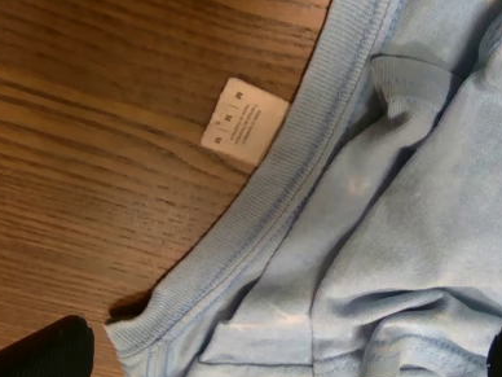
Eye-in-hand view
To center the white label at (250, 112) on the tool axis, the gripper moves 1.4 cm to the left and 3.3 cm up.
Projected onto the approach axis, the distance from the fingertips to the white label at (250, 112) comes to 7.1 cm.
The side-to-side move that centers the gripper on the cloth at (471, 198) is 6.2 cm to the right.
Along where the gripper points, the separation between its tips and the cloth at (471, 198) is 5.8 cm.
